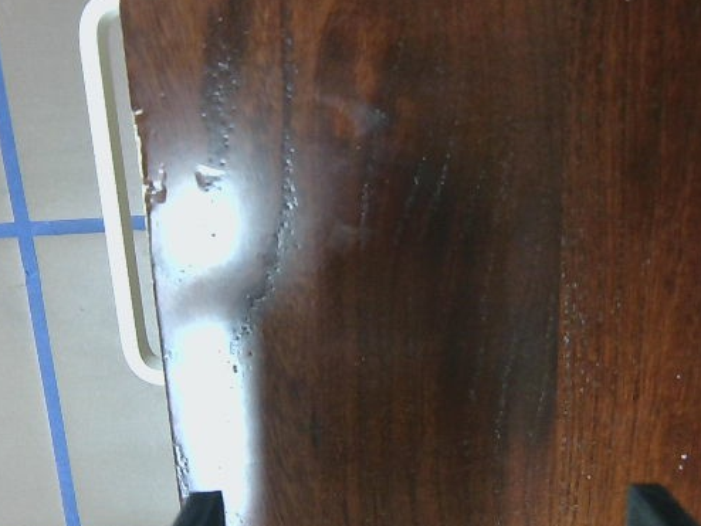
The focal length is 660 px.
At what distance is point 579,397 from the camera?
244 millimetres

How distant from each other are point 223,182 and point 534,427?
14.7 cm

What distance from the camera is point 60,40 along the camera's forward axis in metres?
0.426

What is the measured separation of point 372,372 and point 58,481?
362mm

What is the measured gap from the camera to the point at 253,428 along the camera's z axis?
25.2 cm

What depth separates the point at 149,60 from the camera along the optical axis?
0.222m

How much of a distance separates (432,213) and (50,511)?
0.429m

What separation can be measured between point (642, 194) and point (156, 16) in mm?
175

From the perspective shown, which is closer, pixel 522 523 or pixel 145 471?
pixel 522 523

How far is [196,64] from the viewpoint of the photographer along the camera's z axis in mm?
222

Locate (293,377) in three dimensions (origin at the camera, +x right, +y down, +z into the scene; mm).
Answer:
(-21, 43, 246)

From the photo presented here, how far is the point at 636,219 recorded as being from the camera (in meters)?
0.228

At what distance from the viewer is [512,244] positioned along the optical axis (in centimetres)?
23.2

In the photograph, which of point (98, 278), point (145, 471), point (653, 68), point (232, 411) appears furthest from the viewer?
point (145, 471)

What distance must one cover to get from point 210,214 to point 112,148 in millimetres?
79

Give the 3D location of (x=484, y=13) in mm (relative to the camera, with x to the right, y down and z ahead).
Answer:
(44, -82, 215)

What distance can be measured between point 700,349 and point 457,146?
117mm

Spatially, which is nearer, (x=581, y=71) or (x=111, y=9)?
(x=581, y=71)

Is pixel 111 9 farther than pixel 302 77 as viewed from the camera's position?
Yes

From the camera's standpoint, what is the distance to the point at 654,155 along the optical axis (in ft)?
0.733

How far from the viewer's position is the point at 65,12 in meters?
0.423

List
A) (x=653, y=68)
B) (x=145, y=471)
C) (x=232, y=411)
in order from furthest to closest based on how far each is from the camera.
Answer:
1. (x=145, y=471)
2. (x=232, y=411)
3. (x=653, y=68)

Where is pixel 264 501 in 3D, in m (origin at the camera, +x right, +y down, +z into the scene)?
(-0.034, 0.094, 0.259)
